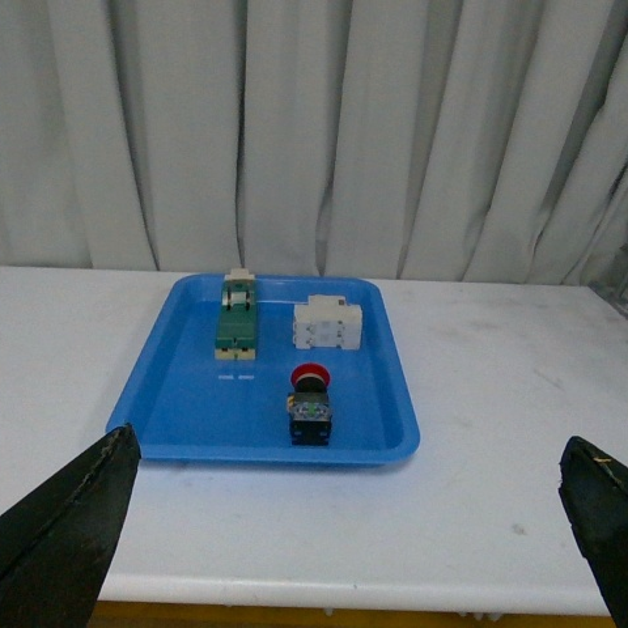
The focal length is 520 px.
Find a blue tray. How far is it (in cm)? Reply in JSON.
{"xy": [196, 406], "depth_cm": 50.8}
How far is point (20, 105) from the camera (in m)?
0.62
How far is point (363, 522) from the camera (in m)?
0.40
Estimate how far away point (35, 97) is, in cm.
61.9
